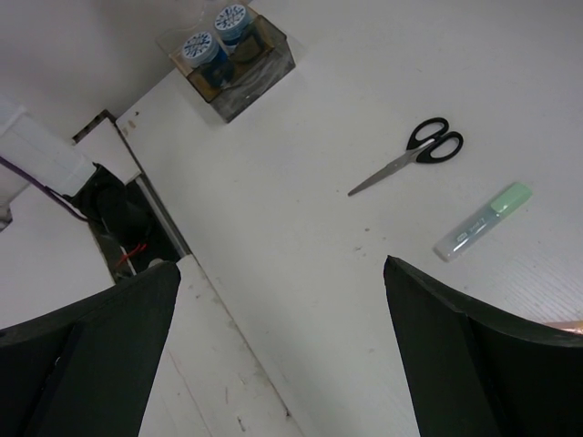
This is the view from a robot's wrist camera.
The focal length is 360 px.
**You're trying to reach the scissors located at (420, 149). Move left or right?
A: left B: right**
B

**How far is the scissors located at (420, 149) in front of your fingers, counting only the direction they point?
A: 28.4cm B: 89.4cm C: 50.4cm**
A

